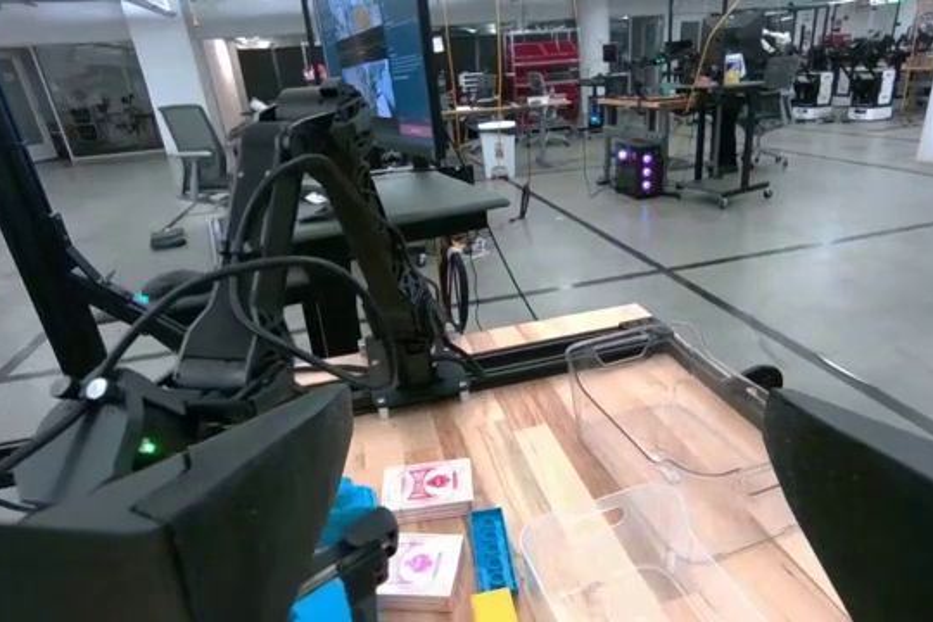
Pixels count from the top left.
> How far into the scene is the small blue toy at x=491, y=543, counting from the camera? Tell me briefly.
Looks like 50.9 cm.
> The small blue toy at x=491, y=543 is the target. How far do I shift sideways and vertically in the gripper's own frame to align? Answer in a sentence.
It's 2.6 cm left and 31.8 cm down in the gripper's frame.
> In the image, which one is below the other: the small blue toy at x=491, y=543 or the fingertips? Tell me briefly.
The small blue toy at x=491, y=543 appears below the fingertips in the image.
